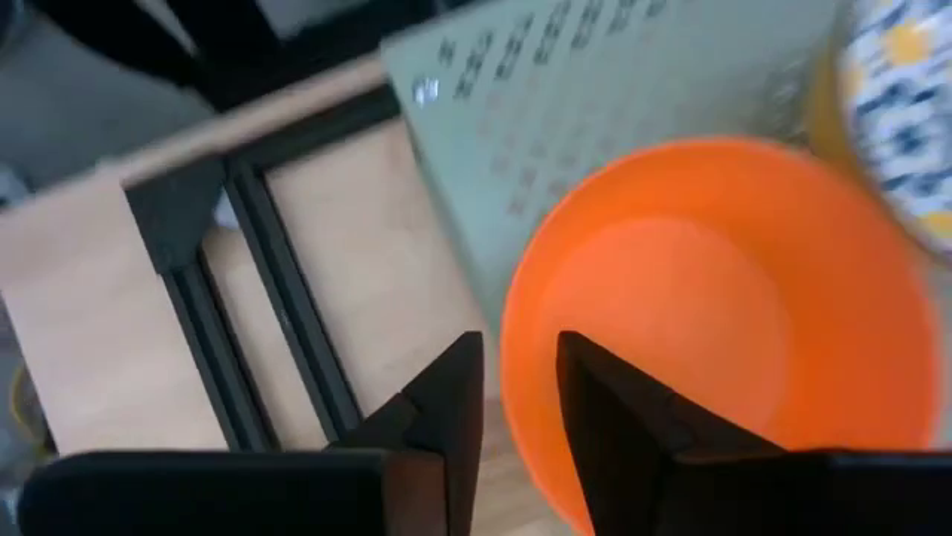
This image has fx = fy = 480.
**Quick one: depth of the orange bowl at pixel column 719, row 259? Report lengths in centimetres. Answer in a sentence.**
The depth is 15.7 centimetres.

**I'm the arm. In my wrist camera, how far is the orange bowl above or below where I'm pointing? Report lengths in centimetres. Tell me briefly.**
0.6 centimetres up relative to the gripper axis.

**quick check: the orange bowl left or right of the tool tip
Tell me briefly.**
Right, no doubt.

